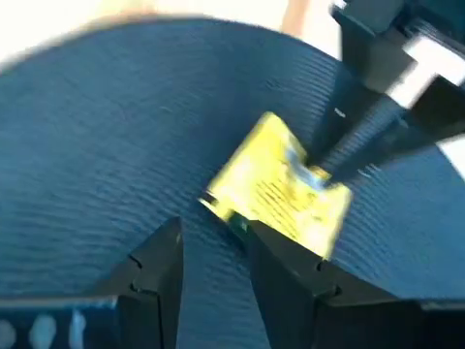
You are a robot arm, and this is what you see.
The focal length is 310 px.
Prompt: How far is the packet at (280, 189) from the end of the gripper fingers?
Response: 0.058 m from the fingertips.

